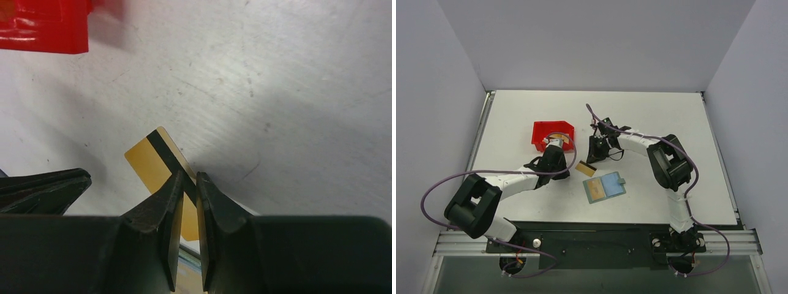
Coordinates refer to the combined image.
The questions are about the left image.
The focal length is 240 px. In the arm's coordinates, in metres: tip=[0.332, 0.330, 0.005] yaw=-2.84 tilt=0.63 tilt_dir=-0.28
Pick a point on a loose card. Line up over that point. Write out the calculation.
Loose card: pixel (150, 159)
Going straight down, the gripper lands at: (193, 172)
Offset right in the image ~ -0.037 m
Offset up in the image ~ -0.003 m
Image right, in the arm's axes = (cos(yaw), sin(yaw)) = (cos(-2.84), sin(-2.84)) = (-0.955, -0.297)
Image up, in the arm's axes = (-sin(yaw), cos(yaw)) = (0.297, -0.955)
Move = offset right * image right + offset up * image up = -0.037 * (-0.955, -0.297) + (-0.003) * (0.297, -0.955) = (0.034, 0.014) m
New position = tip + move = (0.332, 0.330) + (0.034, 0.014) = (0.366, 0.344) m
Distance to move = sqrt(0.034**2 + 0.014**2) = 0.037 m
Lined up already (within 0.02 m)? 0.037 >= 0.02, so no
